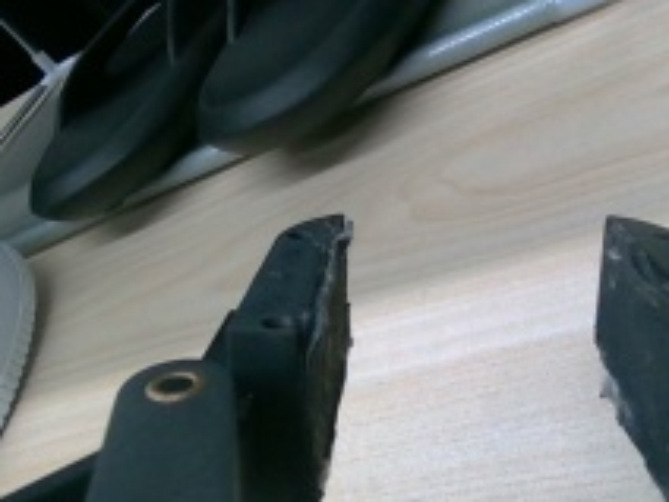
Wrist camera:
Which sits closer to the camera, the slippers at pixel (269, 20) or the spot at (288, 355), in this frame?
the spot at (288, 355)
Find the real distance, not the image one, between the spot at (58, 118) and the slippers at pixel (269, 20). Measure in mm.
138 mm
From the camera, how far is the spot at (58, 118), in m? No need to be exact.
0.36 m
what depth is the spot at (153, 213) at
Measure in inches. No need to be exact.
12 in
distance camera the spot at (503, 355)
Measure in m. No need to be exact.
0.15 m
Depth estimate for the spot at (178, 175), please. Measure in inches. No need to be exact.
12 in
